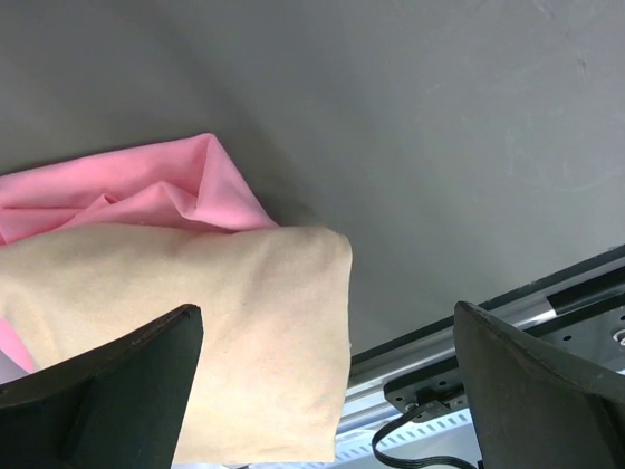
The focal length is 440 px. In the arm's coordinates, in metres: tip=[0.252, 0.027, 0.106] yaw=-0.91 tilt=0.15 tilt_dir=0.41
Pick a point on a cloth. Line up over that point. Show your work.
Cloth: at (179, 184)
Spot straight below the gripper: (319, 170)
Gap right in the picture ≈ -0.067 m
Gap up in the picture ≈ 0.003 m
Picture right, in the arm's axes = (cos(yaw), sin(yaw)) = (cos(-0.91), sin(-0.91)) = (0.614, -0.790)
Picture up, in the arm's axes = (-sin(yaw), cos(yaw)) = (0.790, 0.614)
Move = gap right × picture right + gap up × picture up = -0.067 × (0.614, -0.790) + 0.003 × (0.790, 0.614) = (-0.039, 0.055) m
Goal = tip + move = (0.252, 0.027) + (-0.039, 0.055) = (0.213, 0.082) m
Distance to move = √((-0.039)² + 0.055²) = 0.067 m
Lined up to begin with (within 0.02 m)? 0.067 ≥ 0.02, so no
